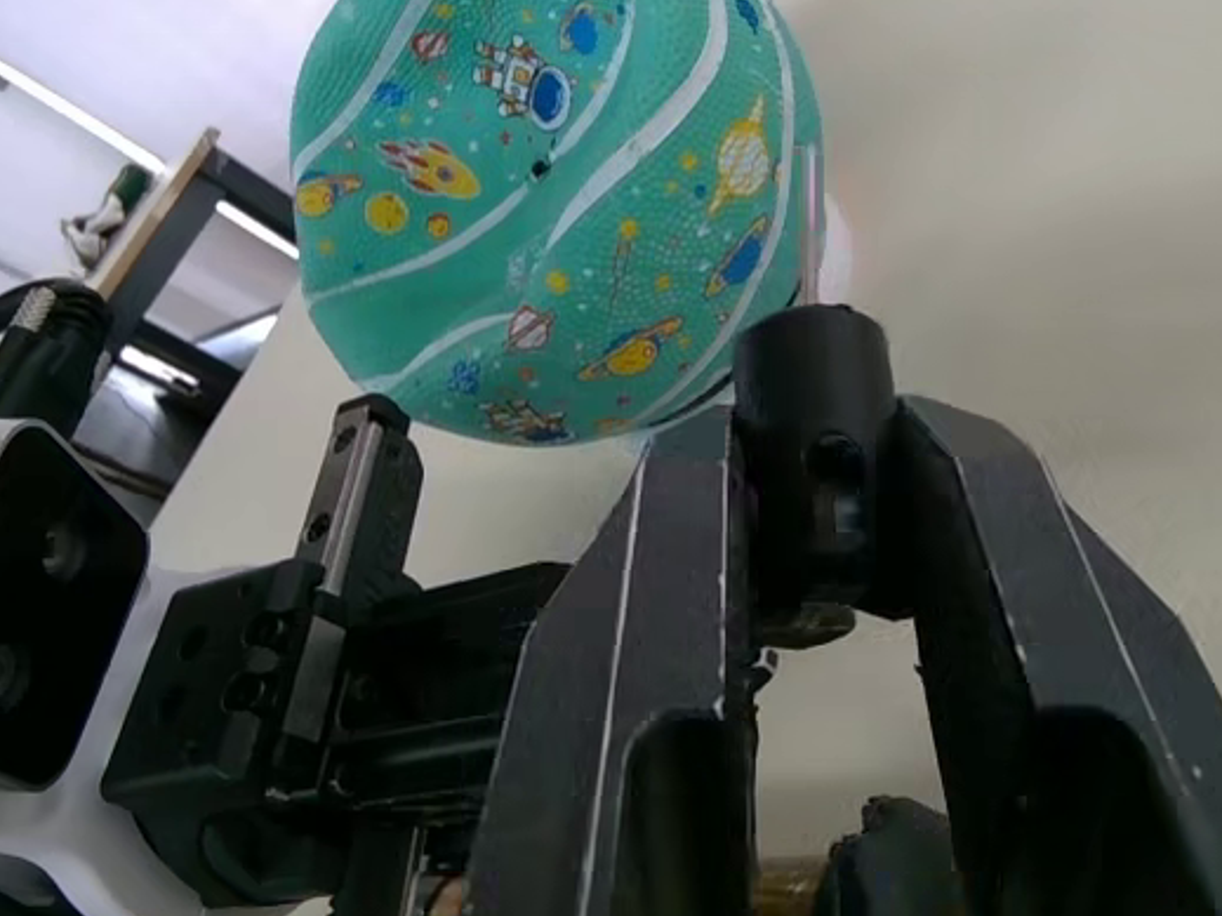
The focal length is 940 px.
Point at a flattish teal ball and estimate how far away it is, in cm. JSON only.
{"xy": [554, 116], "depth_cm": 24.5}
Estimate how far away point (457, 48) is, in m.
0.254
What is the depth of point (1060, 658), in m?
0.064
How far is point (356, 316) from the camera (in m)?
0.268
